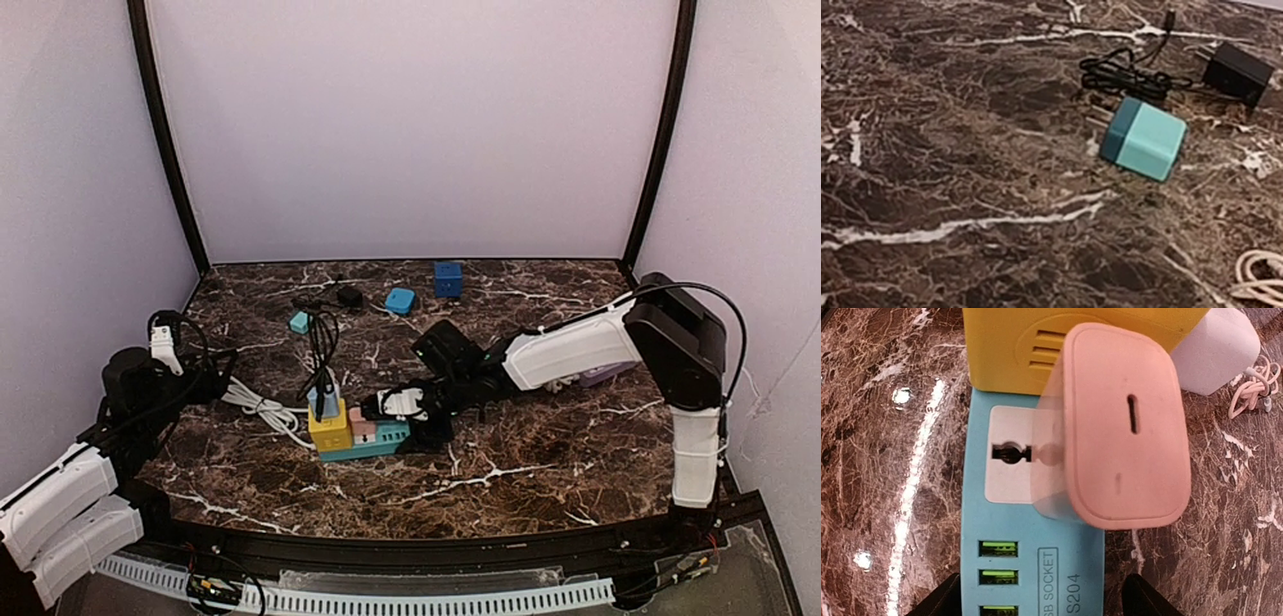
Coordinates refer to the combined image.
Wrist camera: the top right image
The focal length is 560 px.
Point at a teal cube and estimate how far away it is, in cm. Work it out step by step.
Position in the image: (1147, 139)
Endpoints: (1108, 125), (1177, 152)
Size in the image = sqrt((1177 - 1108)**2 + (152 - 125)**2) = 74 px
True size ~ 4.5 cm
Depth = focal length * true size / size in the image = 560 * 4.5 / 74 = 34.1 cm
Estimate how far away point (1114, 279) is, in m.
0.285
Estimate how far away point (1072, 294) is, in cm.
27.4
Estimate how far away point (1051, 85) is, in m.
0.396
